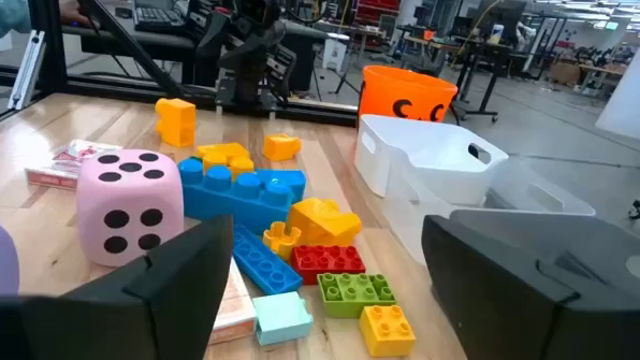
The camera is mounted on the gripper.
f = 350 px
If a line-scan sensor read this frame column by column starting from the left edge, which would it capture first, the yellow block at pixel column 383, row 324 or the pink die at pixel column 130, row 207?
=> The pink die
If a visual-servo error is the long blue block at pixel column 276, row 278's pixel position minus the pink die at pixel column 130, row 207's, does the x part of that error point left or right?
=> Right
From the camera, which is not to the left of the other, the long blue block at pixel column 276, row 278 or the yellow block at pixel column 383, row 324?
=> The yellow block
